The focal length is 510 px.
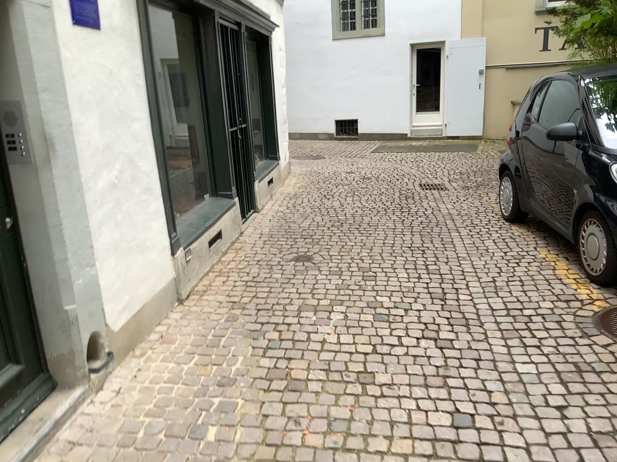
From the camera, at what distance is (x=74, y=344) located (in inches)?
99.1

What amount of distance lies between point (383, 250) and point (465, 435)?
2.71m

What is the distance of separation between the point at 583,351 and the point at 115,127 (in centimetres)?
293

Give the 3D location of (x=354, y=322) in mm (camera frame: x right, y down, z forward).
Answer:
(337, 603, 3379)

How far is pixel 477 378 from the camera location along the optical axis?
8.81 ft

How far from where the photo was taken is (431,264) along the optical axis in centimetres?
442

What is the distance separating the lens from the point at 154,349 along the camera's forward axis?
3.09 metres

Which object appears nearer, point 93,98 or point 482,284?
point 93,98

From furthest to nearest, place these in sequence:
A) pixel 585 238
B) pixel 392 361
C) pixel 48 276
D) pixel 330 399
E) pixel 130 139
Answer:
pixel 585 238 → pixel 130 139 → pixel 392 361 → pixel 330 399 → pixel 48 276

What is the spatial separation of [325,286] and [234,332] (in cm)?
98

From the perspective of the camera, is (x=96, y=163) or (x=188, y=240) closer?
(x=96, y=163)

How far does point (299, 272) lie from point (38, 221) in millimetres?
2371

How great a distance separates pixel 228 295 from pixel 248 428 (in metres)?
1.61

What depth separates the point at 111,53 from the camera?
2.87 m

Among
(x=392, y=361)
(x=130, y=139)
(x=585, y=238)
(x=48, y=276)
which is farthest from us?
(x=585, y=238)

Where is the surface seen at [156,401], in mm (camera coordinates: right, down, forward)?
(-737, 859, 2572)

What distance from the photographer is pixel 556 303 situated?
3508mm

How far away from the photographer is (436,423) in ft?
7.66

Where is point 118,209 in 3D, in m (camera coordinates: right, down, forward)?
(-1.05, -0.12, 2.90)

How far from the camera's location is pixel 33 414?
2.38 meters

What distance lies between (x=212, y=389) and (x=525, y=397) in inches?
61.8

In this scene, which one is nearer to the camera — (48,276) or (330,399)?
(48,276)

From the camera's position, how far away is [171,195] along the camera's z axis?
378cm
